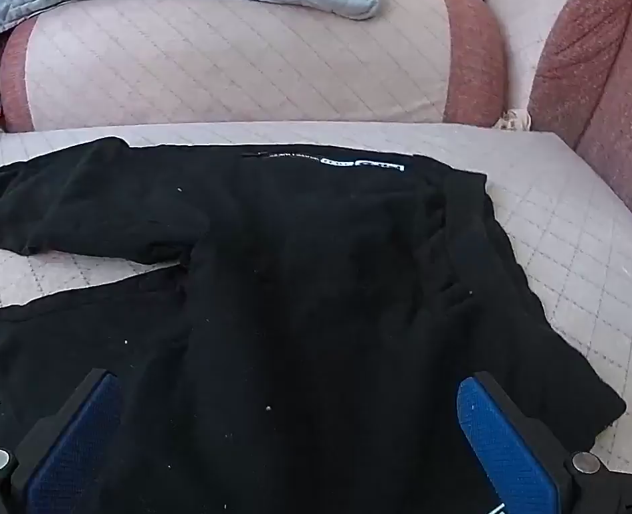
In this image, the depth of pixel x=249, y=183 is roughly 0.344 meters.
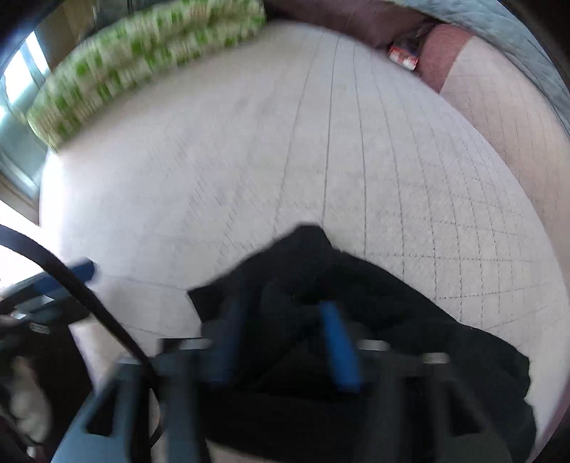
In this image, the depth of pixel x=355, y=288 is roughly 0.115 meters.
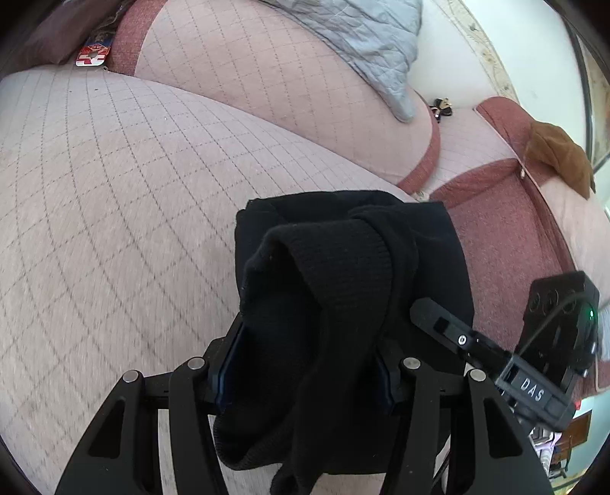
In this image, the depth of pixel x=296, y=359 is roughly 0.095 meters.
